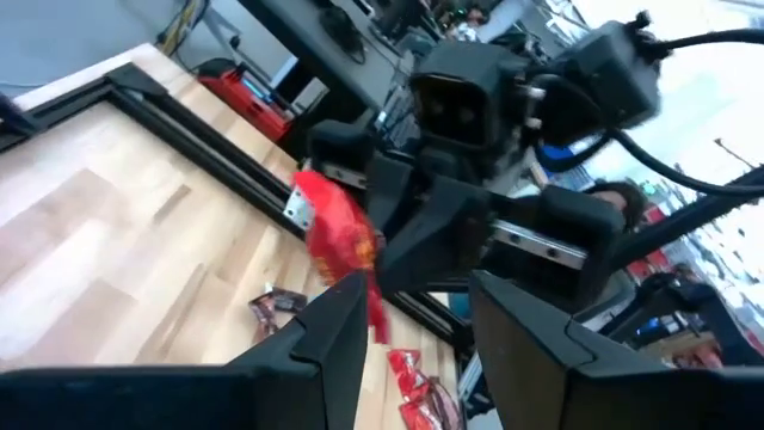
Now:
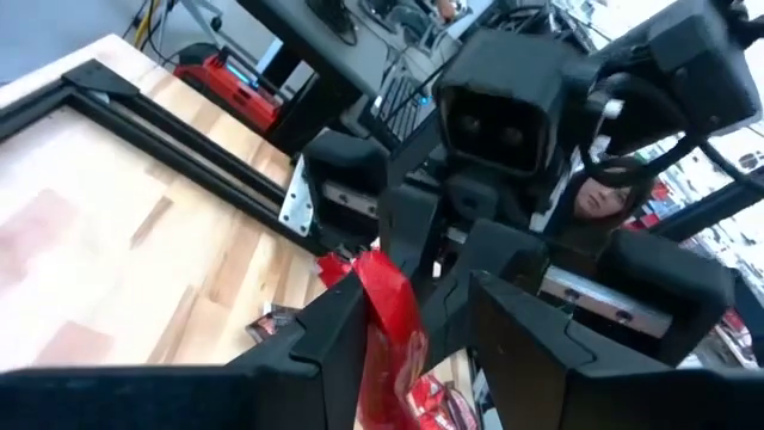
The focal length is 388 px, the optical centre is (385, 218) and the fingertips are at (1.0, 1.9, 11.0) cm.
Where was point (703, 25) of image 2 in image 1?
[609, 41]
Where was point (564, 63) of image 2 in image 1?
[500, 60]
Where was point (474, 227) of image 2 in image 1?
[435, 182]
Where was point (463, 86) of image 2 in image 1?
[430, 75]
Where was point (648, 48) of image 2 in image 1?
[576, 59]
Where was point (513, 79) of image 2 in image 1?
[465, 70]
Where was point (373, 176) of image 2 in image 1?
[363, 156]
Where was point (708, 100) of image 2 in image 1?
[616, 98]
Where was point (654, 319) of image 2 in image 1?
[575, 253]
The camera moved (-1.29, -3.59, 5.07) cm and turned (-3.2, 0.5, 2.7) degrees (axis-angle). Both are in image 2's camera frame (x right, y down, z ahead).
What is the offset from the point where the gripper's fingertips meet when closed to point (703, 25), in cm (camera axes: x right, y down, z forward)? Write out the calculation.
Match in image 1: (609, 41)
Lens distortion: small
With the camera's turn undone = (609, 41) rotated by (3.2, -0.5, -2.7) degrees = (602, 4)
Parallax in x = 602 - 703 = -101 px
Pixels from centre = 602 - 385 = 217 px
Depth = (focal length * move right - pixels from centre * move ahead) / parallax = (388 * (-1.29) - 217 * 5.07) / (-101) = (-500.52 - 1100.19) / (-101) = -1600.71 / (-101) = 15.8 cm
Right of the camera ≈ 13.1 cm
Down from the camera ≈ -8.0 cm
Offset = (right, down, depth) - fingertips = (13.1, -8.0, 15.8) - (1.0, 1.9, 11.0) = (12.1, -9.9, 4.8) cm
Would closing now pinch that exact spot? no
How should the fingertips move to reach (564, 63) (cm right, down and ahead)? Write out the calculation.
Match in image 1: (500, 60)
Lens distortion: small
With the camera's turn undone = (500, 60) rotated by (3.2, -0.5, -2.7) degrees = (491, 29)
Parallax in x = 491 - 564 = -73 px
Pixels from centre = 491 - 385 = 106 px
Depth = (focal length * move right - pixels from centre * move ahead) / parallax = (388 * (-1.29) - 106 * 5.07) / (-73) = (-500.52 - 537.42) / (-73) = -1037.94 / (-73) = 14.2 cm
Right of the camera = (x - centre x) * depth / focal length = (564 - 385) * 14.2 / 388 = 6.6 cm
Down from the camera = (y - centre y) * depth / focal length = (63 - 218) * 14.2 / 388 = -5.7 cm
Offset = (right, down, depth) - fingertips = (6.6, -5.7, 14.2) - (1.0, 1.9, 11.0) = (5.6, -7.6, 3.2) cm
Would closing now pinch that exact spot? no
